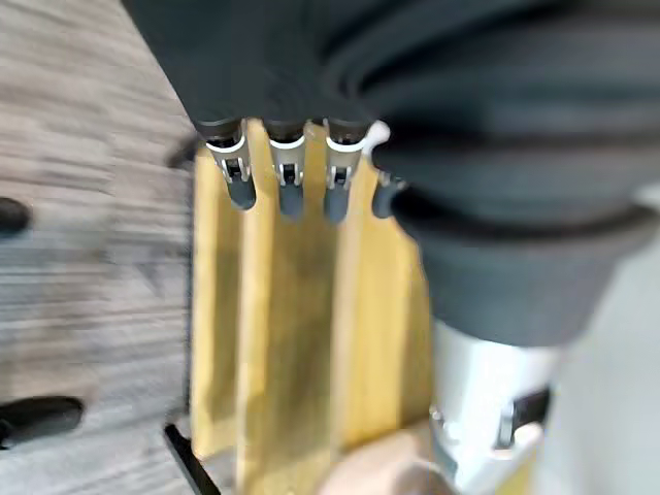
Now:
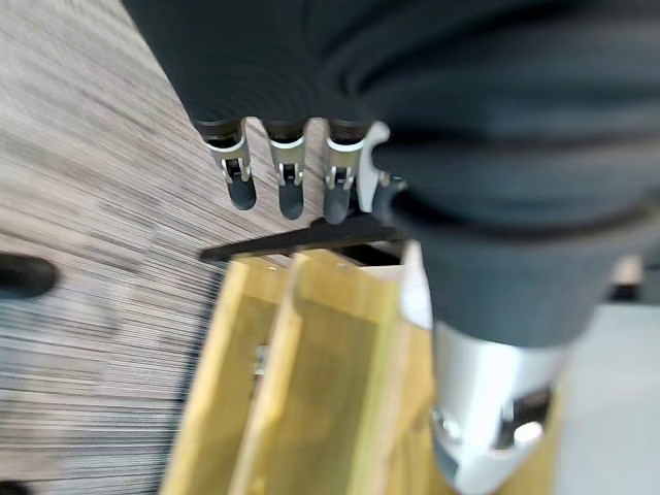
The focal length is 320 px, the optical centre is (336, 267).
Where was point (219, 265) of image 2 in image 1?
[187, 168]
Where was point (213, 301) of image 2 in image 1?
[192, 208]
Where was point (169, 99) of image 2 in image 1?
out of view
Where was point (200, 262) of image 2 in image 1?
[168, 169]
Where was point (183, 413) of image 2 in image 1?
[197, 316]
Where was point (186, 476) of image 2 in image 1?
[210, 365]
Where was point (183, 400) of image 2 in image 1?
[194, 306]
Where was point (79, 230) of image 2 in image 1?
[30, 156]
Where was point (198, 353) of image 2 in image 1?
[196, 262]
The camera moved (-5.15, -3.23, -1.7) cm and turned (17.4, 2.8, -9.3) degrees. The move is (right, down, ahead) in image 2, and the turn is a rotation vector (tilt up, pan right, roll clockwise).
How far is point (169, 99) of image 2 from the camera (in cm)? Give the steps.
In image 1: out of view, so can't triangulate
Depth ≈ 57.8 cm
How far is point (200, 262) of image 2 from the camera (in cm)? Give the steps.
In image 1: (168, 169)
Lens distortion: small
With the camera's turn undone = (168, 169) rotated by (-17.4, -2.8, 9.3) degrees = (168, 242)
Parallax in x = 168 - 200 = -32 px
Pixels from centre = 168 - 336 = -168 px
Depth = (focal length × move right - pixels from centre × move ahead) / parallax = (320 × (-5.15) - (-168) × (-1.7)) / (-32) = (-1648 - 285.6) / (-32) = -1933.6 / (-32) = 60.4 cm
